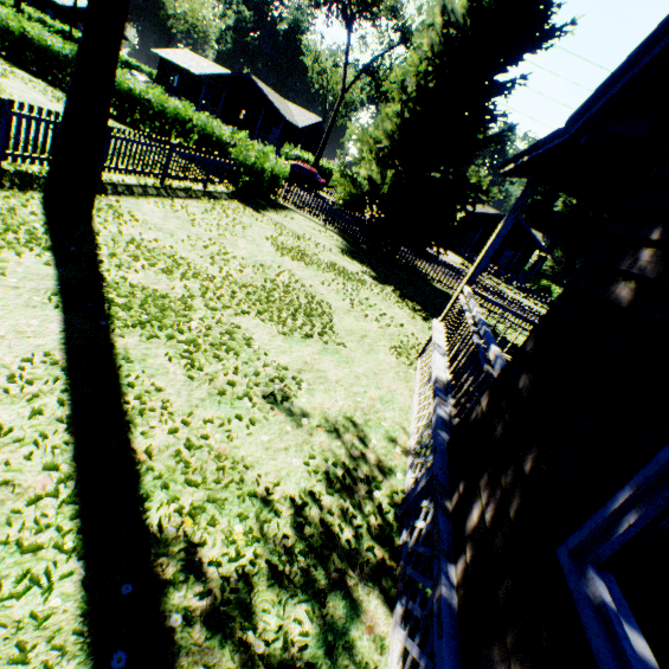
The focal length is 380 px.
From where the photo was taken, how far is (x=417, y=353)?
30.7 feet

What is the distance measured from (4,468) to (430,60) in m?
18.0

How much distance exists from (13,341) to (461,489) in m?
4.76

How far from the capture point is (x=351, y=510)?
13.8ft

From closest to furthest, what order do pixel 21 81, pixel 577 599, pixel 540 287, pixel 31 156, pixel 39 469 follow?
pixel 577 599, pixel 39 469, pixel 31 156, pixel 21 81, pixel 540 287

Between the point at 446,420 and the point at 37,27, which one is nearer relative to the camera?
the point at 446,420

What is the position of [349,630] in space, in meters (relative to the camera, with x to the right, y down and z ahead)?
(0.12, 2.39, 3.14)

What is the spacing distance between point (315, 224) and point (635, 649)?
61.4 feet

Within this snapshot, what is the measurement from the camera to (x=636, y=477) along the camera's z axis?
67.5 inches

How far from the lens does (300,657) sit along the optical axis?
282 cm

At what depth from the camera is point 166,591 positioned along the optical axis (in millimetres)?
2782

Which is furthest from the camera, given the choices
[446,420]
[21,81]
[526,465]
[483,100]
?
[21,81]

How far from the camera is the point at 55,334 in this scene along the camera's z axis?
441cm

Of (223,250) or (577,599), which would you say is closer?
(577,599)

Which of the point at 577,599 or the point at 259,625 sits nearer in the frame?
the point at 577,599

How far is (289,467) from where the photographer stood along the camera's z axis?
4337 mm

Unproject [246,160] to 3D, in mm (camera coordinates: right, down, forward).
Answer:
(-3646, -7250, 15477)

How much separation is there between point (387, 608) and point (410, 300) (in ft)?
37.0

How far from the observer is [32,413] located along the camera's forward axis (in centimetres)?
339

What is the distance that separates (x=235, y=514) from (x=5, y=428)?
209 cm

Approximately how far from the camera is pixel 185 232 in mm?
9313

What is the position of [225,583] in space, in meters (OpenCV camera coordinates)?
(-0.83, 1.88, 2.93)

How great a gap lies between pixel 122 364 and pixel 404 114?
15839 millimetres
